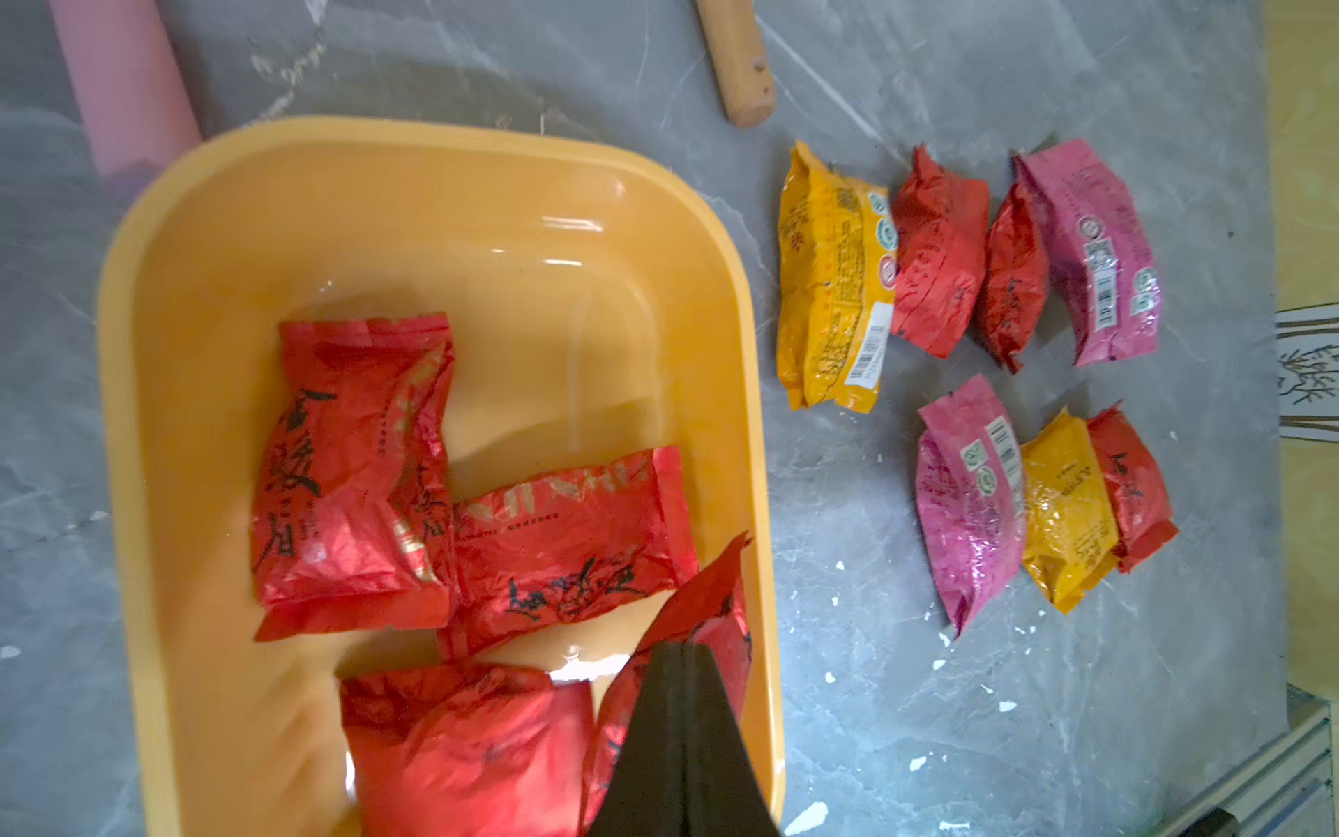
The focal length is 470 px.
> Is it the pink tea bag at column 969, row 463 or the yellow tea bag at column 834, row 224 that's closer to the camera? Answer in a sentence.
It looks like the yellow tea bag is nearer.
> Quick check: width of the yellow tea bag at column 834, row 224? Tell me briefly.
Around 5.2 cm, I'd say.
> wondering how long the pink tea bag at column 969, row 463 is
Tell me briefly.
Approximately 10.6 cm.
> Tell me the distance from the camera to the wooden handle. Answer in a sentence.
The wooden handle sits about 21.0 cm away.
